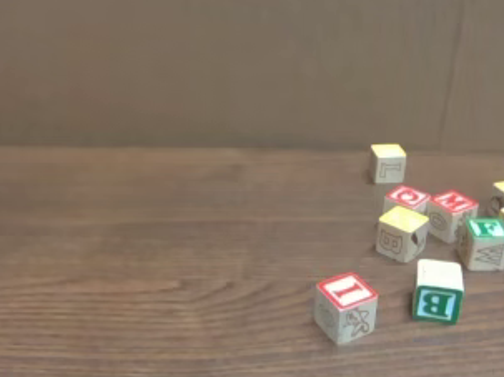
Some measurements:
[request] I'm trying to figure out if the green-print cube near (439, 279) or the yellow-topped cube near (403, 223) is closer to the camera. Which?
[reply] The green-print cube
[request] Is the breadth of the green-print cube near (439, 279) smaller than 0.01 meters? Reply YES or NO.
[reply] NO
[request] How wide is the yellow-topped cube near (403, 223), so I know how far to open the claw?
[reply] ~3.9 centimeters
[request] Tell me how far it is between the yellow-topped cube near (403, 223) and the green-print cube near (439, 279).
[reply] ~7.1 centimeters
